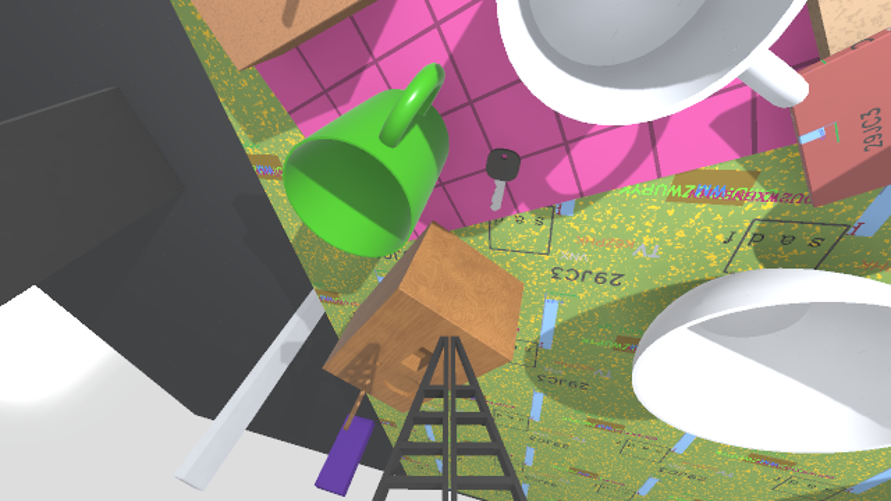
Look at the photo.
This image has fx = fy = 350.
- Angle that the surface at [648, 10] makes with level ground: 0°
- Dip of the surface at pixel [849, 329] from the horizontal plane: 45°
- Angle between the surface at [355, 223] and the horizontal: 88°
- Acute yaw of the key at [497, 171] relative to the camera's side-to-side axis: 86°
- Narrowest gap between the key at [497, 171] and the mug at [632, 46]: 5.7cm
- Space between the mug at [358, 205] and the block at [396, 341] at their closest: 3.2cm
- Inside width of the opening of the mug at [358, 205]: 7.1cm
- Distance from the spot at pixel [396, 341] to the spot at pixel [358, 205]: 11.0cm
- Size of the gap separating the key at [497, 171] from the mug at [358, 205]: 2.7cm
